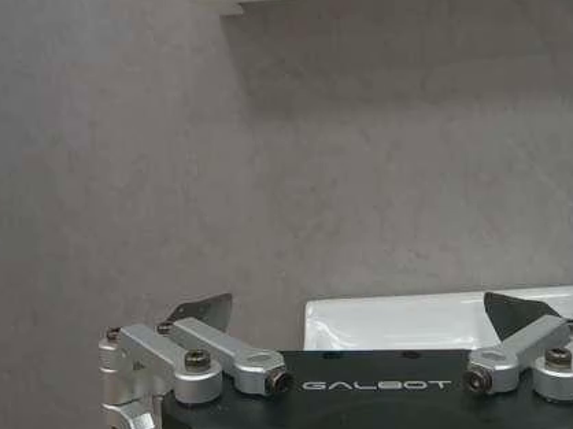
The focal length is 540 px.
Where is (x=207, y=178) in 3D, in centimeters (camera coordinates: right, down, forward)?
(-9.8, -4.6, 69.3)

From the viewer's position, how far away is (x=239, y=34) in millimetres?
643

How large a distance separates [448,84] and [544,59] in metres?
0.116

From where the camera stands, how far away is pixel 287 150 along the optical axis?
0.670m

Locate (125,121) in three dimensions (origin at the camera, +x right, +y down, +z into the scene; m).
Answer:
(-0.201, -0.118, 0.688)

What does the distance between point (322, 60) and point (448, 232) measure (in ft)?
0.869

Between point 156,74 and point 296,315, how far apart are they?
1.168ft

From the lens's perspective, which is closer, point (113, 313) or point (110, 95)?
point (110, 95)

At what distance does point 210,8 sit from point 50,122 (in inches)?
9.91

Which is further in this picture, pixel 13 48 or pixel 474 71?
pixel 13 48

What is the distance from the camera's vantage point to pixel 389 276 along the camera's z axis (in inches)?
27.37

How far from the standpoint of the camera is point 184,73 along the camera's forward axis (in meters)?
0.663

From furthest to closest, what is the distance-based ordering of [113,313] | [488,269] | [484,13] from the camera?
[113,313] → [488,269] → [484,13]

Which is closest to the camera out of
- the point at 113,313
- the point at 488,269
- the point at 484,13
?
the point at 484,13

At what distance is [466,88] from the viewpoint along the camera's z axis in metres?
0.624

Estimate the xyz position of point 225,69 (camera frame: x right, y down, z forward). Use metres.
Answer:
(-0.074, -0.177, 0.655)

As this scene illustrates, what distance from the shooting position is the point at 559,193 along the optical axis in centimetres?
64.2

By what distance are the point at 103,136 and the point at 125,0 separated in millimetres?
169

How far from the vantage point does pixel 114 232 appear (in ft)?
2.383

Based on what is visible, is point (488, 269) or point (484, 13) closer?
point (484, 13)

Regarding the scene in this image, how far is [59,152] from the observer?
709 millimetres

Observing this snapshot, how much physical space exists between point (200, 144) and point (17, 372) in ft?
1.387

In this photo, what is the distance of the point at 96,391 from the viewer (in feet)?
2.604
